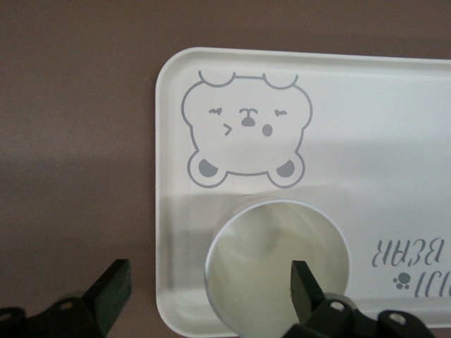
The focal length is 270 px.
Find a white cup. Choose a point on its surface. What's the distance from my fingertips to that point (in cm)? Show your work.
Where the fingertips would meet: pixel (210, 275), depth ≈ 16.4 cm
White cup: pixel (270, 232), depth ≈ 22.0 cm
Forward = object depth - fingertip depth = 22.0 - 16.4 = 5.6 cm
Right of the fingertips ≈ 4.5 cm
Down from the fingertips ≈ -1.3 cm
Straight-line distance = sqrt(forward^2 + right^2 + down^2) = sqrt(5.6^2 + 4.5^2 + (-1.3)^2) = 7.3 cm
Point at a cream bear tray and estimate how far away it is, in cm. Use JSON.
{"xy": [340, 134], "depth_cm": 22.2}
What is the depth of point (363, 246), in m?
0.23
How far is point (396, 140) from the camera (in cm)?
22.7
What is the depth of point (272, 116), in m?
0.22
